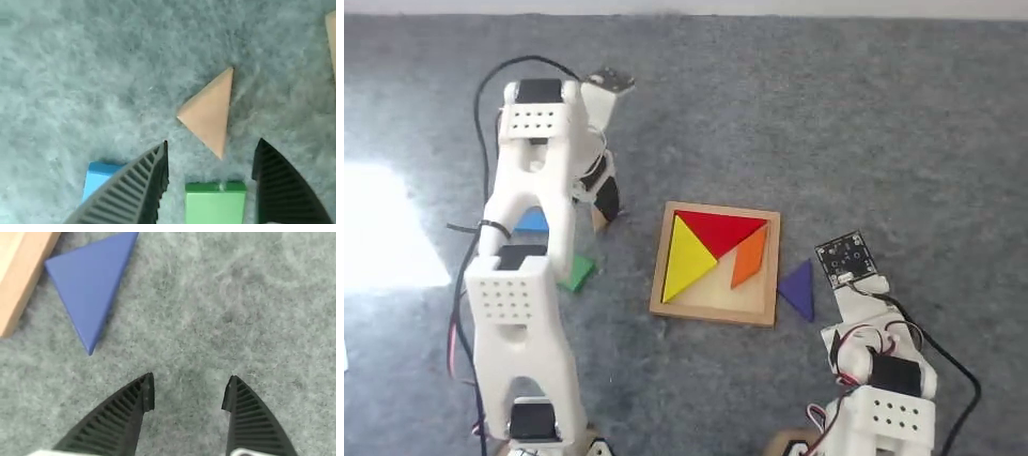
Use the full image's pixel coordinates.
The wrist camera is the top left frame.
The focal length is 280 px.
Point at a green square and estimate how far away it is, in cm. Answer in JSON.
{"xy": [216, 207], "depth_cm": 16.0}
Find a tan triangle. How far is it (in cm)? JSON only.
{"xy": [209, 114], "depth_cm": 13.0}
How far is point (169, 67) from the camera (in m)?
0.127
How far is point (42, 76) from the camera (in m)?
0.127
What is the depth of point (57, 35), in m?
0.119
